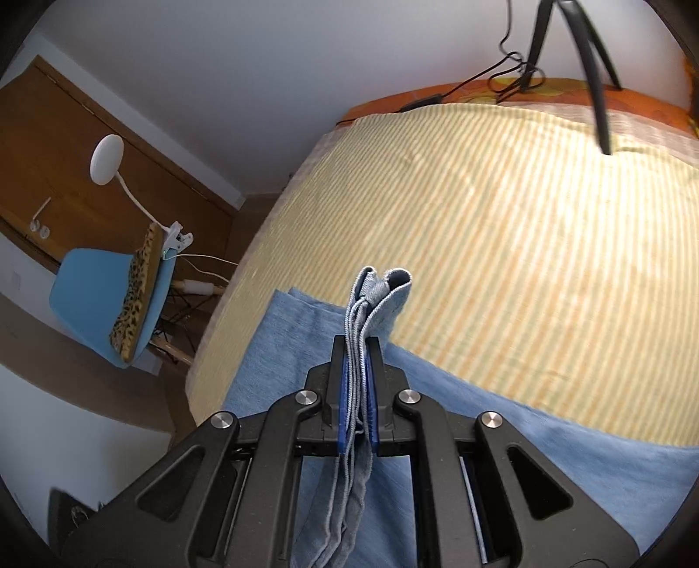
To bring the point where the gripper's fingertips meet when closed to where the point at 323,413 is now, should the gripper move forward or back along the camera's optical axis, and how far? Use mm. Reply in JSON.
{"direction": "back", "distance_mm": 56}

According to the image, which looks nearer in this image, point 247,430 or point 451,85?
point 247,430

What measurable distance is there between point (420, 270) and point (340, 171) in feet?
0.686

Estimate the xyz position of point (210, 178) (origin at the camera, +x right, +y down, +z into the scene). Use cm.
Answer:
(-84.1, -57.4, 135.0)

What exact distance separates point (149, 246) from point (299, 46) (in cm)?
56.5

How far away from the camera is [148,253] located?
52.3cm

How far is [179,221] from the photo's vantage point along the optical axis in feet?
4.020

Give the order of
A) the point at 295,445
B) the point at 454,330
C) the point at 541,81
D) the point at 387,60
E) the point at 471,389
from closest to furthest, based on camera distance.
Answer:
the point at 295,445, the point at 471,389, the point at 454,330, the point at 541,81, the point at 387,60

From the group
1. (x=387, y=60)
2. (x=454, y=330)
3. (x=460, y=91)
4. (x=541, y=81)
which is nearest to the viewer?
(x=454, y=330)

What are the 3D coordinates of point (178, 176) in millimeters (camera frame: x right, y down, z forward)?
(-1001, -573, 1233)

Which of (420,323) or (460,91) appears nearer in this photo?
(420,323)

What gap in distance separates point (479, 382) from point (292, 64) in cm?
61.7

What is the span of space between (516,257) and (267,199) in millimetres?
1296

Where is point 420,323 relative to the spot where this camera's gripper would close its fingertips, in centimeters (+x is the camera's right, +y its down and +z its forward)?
(4.6, -0.3, 6.0)

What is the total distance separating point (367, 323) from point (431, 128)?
0.275 meters

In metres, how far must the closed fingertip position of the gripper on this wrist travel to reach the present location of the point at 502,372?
0.094

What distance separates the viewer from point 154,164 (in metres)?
1.115

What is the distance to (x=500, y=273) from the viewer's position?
169 millimetres

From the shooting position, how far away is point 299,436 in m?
0.064

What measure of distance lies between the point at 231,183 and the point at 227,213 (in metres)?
0.185

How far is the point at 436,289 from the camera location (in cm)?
19.4

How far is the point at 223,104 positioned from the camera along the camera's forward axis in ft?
2.128

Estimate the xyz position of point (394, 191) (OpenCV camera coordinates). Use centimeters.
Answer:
(4.2, -8.8, 26.8)

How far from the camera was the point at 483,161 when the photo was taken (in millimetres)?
217

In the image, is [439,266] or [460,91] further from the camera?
[460,91]

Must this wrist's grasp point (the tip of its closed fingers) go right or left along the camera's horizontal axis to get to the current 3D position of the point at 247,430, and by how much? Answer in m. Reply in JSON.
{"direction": "left", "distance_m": 0.032}

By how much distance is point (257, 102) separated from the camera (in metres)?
0.595
